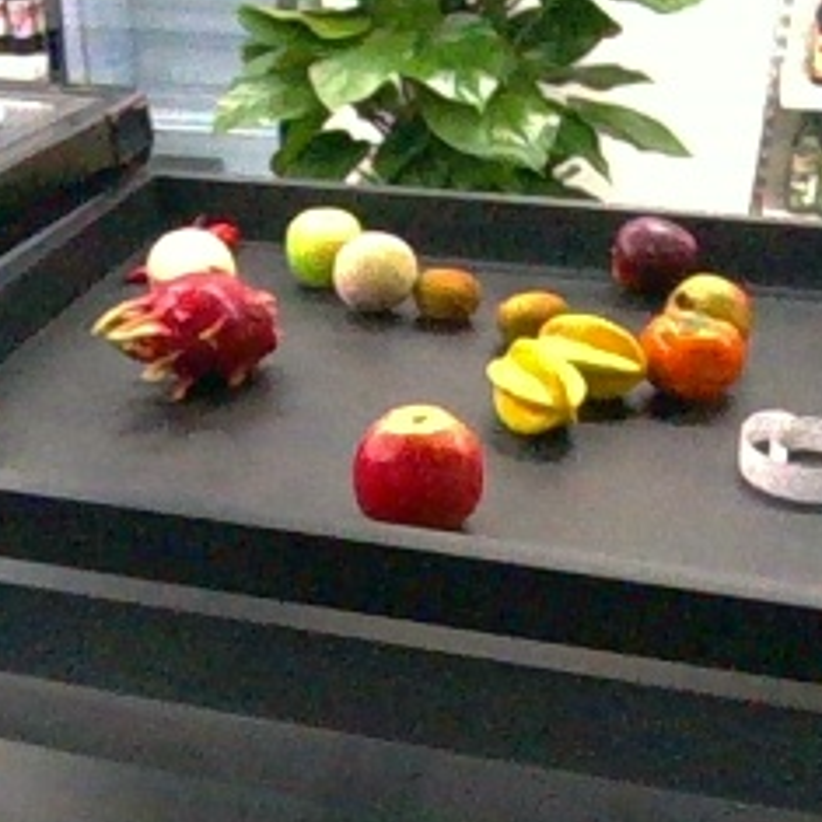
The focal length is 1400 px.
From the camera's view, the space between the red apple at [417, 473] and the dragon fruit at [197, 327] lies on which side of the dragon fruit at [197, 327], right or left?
Right.

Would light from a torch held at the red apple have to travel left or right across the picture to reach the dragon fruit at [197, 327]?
Left.

